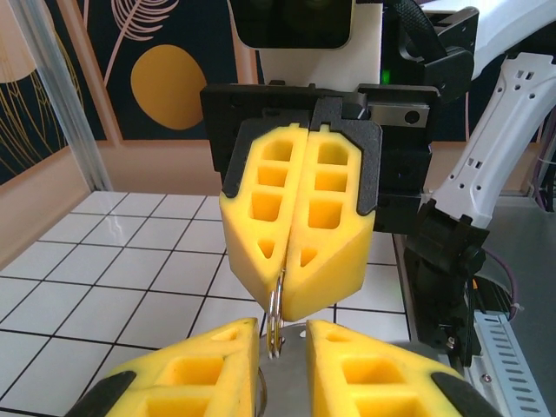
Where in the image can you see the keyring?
(276,317)

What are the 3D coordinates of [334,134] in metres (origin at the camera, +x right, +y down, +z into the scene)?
(0.021, -0.028, 0.124)

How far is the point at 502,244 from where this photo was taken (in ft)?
1.932

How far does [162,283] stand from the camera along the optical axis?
0.568 m

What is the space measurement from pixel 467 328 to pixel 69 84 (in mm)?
892

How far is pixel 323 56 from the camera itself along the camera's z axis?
0.474 ft

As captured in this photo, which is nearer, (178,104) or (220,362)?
(220,362)

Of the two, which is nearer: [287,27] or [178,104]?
[287,27]

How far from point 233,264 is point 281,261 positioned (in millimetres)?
27

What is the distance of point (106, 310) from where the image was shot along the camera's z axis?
1.722ft

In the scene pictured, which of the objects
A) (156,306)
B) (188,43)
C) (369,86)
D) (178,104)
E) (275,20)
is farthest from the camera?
(178,104)

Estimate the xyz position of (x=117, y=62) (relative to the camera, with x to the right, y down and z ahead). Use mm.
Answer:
(-339, -315, 728)

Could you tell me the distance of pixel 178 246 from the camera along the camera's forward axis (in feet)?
2.122

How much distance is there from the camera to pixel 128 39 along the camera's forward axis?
0.697 metres

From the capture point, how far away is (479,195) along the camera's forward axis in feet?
1.294

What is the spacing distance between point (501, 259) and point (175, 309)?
0.530 meters

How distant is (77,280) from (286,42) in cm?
60.0

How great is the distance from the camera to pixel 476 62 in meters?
0.268
